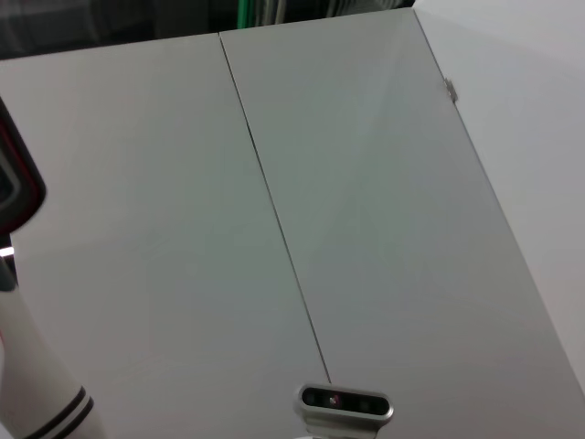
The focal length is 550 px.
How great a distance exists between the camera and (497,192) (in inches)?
39.95

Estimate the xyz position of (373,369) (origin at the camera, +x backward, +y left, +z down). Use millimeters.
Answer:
(-867, -116, 231)

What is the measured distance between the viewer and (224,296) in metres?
0.86

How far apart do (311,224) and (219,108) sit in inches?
10.34

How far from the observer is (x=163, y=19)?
3.39 meters

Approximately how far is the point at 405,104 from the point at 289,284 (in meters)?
0.42

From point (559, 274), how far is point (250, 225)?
1.680ft

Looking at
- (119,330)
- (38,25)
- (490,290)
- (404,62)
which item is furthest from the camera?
(38,25)

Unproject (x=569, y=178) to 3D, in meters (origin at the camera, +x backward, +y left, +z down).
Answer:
(-0.856, -0.414, -0.064)

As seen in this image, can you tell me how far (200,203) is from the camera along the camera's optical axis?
0.91 m

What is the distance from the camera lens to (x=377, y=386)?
85.8cm

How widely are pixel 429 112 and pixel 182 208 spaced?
503mm

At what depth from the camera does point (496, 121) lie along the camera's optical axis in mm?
979

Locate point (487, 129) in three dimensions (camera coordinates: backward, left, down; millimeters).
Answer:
(-1006, -341, -165)

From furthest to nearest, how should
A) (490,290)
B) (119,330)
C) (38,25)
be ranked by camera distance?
(38,25), (490,290), (119,330)

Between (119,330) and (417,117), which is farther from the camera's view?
(417,117)

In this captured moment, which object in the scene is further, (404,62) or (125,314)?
(404,62)

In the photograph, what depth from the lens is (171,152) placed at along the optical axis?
92.7cm

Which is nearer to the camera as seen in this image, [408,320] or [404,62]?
[408,320]

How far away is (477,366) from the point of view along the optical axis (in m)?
0.90

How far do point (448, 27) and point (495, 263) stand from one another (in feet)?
1.48

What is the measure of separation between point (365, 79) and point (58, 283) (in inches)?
25.43

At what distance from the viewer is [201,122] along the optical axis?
3.144 feet
